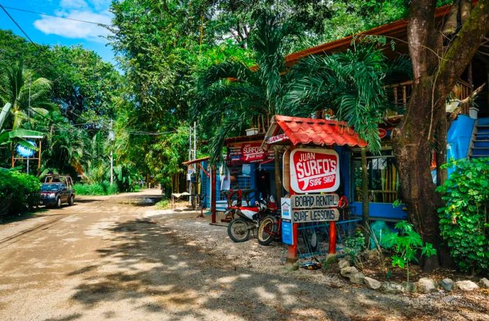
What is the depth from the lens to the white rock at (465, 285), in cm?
468.0
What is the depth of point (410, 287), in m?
4.719
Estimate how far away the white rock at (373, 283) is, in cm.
492.6
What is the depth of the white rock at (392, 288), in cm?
476.4
